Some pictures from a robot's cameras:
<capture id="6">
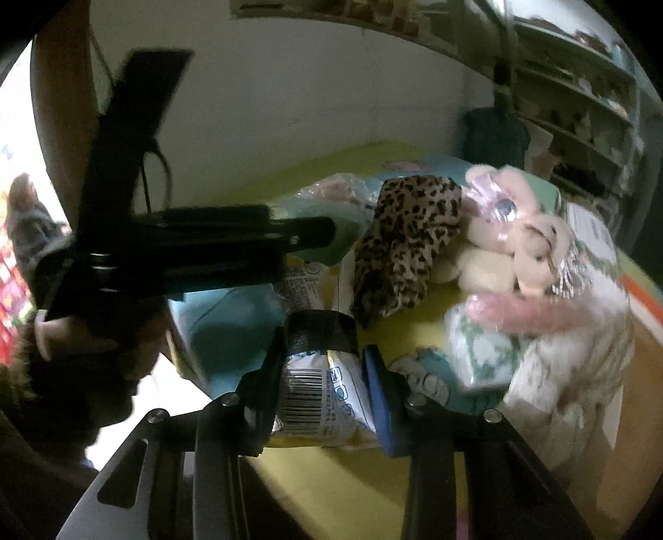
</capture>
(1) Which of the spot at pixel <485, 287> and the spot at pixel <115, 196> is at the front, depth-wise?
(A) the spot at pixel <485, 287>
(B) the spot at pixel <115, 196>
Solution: B
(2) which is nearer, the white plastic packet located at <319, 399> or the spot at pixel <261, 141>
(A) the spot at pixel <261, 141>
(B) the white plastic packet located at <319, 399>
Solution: B
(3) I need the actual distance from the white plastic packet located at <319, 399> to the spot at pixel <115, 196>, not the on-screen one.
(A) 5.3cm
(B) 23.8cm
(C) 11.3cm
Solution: C
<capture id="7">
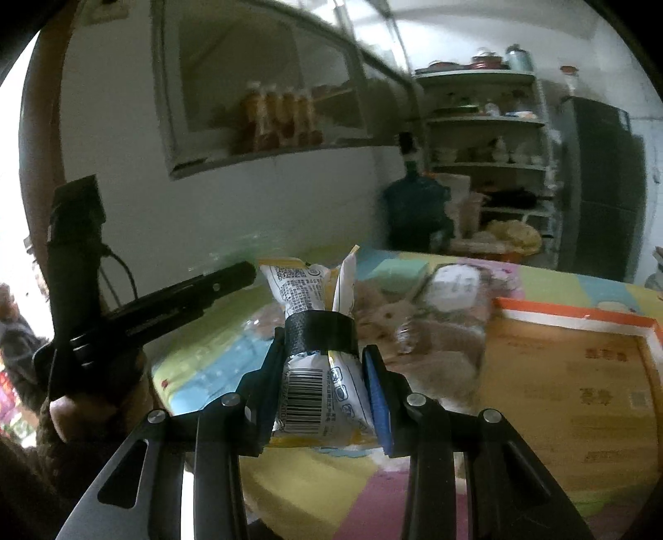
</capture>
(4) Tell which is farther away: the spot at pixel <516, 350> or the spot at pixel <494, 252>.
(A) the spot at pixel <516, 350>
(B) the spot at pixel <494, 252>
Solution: B
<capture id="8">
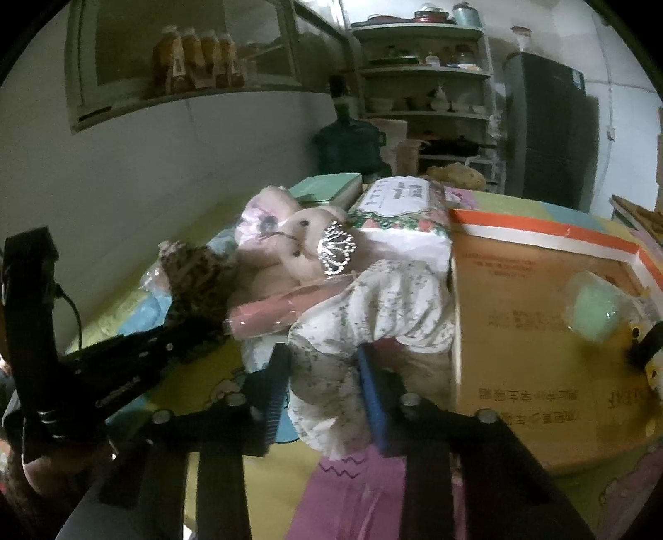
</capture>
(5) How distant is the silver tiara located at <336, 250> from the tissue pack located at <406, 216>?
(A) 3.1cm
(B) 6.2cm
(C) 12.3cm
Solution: B
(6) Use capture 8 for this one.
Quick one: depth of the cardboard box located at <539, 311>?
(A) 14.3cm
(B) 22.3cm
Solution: A
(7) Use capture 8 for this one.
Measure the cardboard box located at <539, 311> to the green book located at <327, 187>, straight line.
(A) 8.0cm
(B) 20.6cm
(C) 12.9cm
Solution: B
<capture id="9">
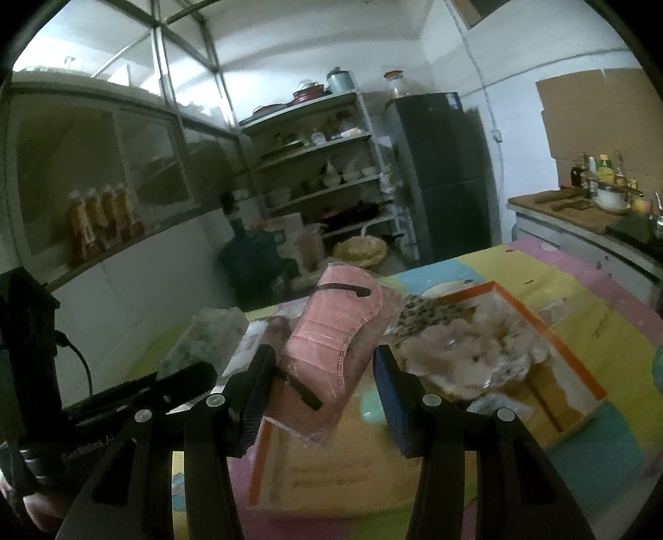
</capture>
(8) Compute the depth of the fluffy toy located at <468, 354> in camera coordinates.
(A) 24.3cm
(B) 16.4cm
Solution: B
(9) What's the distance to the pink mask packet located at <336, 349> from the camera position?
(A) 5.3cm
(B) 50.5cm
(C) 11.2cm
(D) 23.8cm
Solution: C
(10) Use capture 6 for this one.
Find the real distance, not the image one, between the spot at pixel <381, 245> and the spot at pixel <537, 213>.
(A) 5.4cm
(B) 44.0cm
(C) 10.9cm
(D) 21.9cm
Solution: C
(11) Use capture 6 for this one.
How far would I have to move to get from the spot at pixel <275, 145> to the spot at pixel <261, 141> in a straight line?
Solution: 2.7cm
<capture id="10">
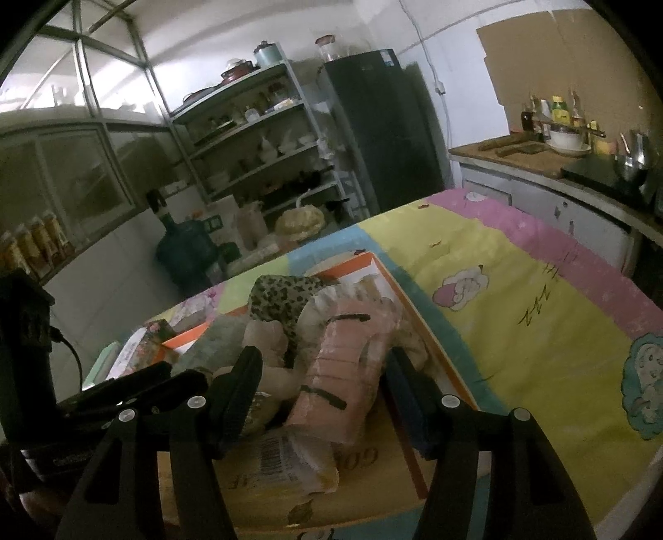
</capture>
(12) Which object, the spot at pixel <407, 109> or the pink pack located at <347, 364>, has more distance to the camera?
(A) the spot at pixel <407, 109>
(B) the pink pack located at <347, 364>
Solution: A
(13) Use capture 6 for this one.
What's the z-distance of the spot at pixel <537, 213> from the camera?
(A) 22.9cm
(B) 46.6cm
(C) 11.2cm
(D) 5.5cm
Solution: C
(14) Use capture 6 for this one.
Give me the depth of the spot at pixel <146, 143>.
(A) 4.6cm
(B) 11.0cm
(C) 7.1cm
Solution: C
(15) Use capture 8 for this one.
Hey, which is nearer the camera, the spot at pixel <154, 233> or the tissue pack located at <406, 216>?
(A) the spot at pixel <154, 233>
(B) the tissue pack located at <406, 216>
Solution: B
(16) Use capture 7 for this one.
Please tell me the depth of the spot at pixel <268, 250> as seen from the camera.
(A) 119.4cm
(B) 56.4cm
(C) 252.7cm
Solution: B
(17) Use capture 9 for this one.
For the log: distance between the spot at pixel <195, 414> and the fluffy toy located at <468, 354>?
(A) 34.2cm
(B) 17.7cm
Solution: B
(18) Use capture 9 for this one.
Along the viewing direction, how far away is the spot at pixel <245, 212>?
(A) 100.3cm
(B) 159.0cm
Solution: B
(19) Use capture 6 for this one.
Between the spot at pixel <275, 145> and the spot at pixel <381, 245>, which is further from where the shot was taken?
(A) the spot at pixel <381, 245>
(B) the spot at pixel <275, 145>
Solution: B
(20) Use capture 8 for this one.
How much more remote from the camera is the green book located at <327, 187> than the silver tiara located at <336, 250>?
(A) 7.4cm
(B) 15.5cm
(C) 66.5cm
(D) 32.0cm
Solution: A
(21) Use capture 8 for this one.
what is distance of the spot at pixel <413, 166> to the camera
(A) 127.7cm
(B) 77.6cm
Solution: A
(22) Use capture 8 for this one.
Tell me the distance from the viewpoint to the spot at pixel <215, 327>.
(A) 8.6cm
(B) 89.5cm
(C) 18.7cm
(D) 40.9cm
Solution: C
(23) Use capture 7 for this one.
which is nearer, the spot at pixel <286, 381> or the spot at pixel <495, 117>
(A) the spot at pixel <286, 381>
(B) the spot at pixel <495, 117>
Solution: A
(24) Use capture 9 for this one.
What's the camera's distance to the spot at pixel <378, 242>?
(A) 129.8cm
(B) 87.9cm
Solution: A
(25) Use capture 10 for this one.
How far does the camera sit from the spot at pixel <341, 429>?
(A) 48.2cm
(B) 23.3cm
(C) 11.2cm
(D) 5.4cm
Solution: C
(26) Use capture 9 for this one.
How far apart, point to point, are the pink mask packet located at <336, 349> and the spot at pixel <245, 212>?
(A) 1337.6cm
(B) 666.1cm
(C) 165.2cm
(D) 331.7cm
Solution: C
